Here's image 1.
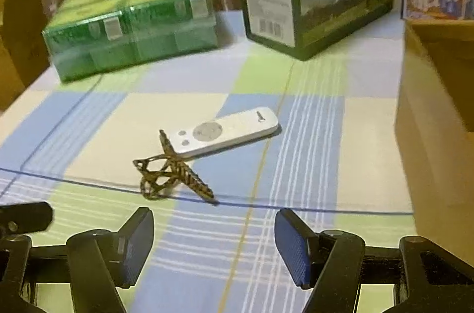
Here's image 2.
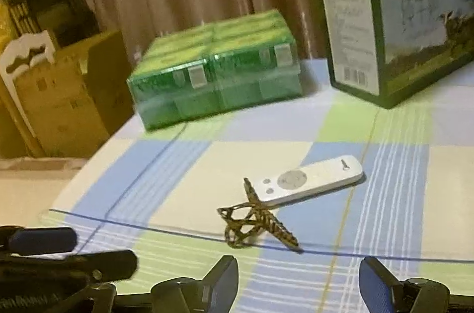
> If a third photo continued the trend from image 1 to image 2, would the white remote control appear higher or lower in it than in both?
lower
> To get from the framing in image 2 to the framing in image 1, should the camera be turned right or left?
right
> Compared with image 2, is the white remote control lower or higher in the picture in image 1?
higher
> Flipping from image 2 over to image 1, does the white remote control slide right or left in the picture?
left
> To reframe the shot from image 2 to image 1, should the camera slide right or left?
right
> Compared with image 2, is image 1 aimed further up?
no
